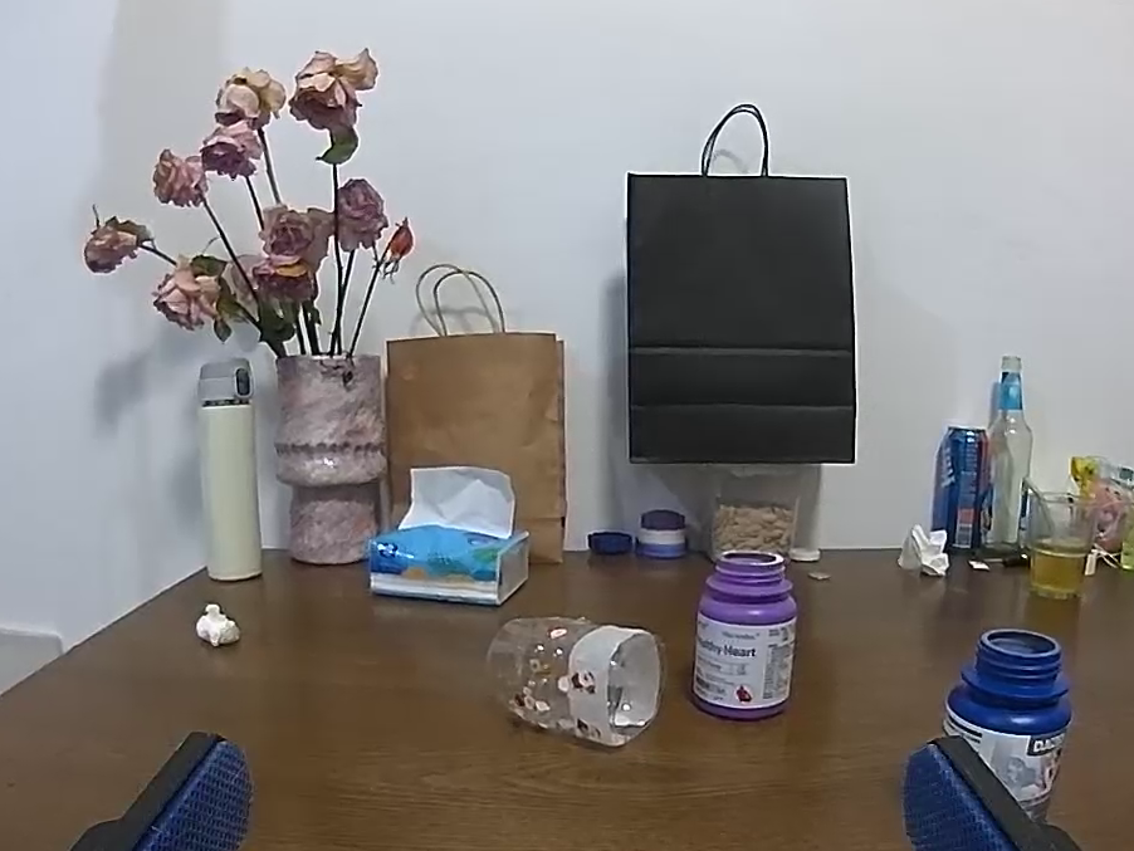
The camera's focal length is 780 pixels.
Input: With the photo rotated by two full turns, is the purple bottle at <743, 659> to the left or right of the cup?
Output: left
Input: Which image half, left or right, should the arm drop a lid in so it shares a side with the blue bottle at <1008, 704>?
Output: right
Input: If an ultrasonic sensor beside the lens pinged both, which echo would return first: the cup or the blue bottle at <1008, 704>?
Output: the blue bottle
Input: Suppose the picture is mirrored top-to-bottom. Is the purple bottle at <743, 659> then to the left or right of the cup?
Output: left
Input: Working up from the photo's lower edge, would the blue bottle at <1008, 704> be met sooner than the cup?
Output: yes
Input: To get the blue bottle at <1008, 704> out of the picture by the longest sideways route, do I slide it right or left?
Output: left
